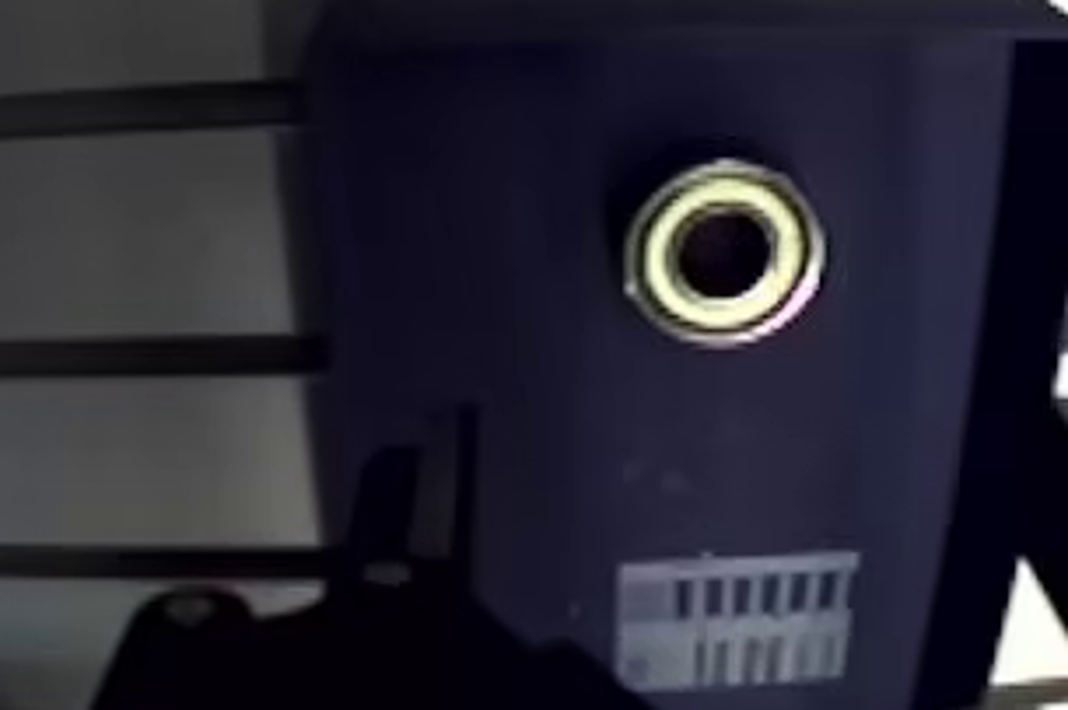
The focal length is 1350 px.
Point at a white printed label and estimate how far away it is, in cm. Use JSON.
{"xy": [733, 620], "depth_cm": 27.5}
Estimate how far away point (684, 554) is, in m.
0.27
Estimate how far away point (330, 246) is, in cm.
21.7
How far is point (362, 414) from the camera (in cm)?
24.9
